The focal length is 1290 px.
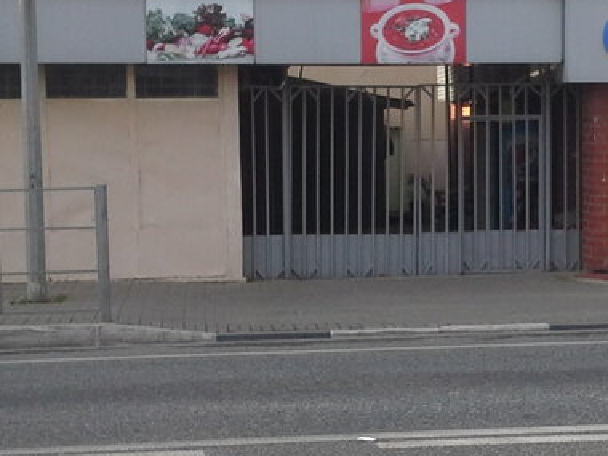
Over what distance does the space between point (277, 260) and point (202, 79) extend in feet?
7.67

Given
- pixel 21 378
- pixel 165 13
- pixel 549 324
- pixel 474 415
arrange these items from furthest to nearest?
pixel 165 13 → pixel 549 324 → pixel 21 378 → pixel 474 415

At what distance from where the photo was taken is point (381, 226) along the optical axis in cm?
1565

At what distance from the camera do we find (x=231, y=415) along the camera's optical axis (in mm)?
8355

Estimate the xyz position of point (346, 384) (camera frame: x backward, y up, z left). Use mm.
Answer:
(-9331, -1130, -310)

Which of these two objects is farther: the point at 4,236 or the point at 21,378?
the point at 4,236

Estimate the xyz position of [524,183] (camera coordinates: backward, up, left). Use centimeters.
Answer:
(-1574, 55, -272)

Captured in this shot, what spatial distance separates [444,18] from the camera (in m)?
14.6

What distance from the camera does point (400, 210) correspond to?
1567 cm

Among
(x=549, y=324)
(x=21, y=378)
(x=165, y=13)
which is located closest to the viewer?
(x=21, y=378)

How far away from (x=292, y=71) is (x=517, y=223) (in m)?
3.36

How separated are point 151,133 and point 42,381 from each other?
575cm

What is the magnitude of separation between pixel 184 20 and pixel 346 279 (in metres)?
3.60

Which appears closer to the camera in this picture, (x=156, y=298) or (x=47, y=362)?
(x=47, y=362)

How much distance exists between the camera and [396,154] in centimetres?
1557

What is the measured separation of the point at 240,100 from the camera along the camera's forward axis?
15.5 metres

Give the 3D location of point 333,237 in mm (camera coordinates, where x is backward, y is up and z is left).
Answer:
(-15529, -114, -361)

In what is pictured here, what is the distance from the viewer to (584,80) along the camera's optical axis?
48.1 ft

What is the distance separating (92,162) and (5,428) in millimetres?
7248

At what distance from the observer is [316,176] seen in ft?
51.0

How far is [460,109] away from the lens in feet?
51.1

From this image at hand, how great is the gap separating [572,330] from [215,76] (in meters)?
5.56

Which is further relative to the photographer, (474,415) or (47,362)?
(47,362)
